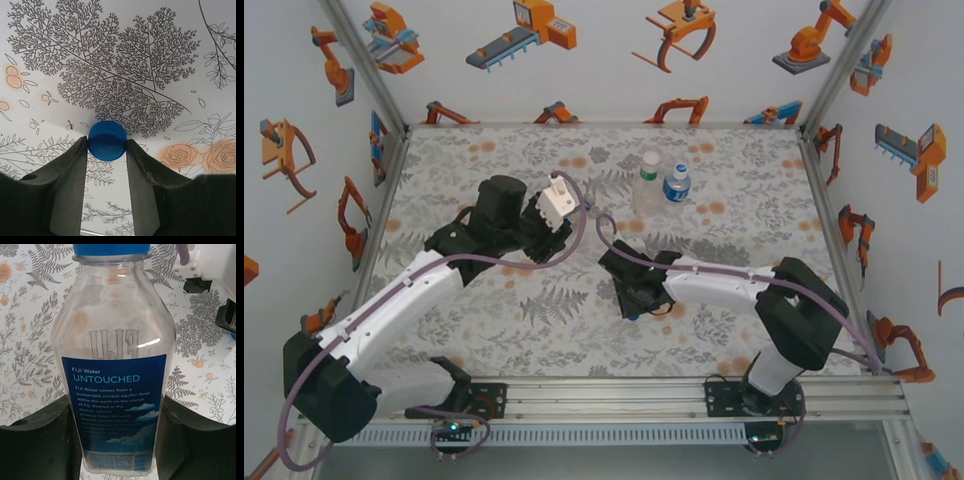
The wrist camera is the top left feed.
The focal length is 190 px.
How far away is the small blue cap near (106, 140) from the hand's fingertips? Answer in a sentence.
The straight-line distance between the gripper tips and the small blue cap near (106, 140) is 12 mm.
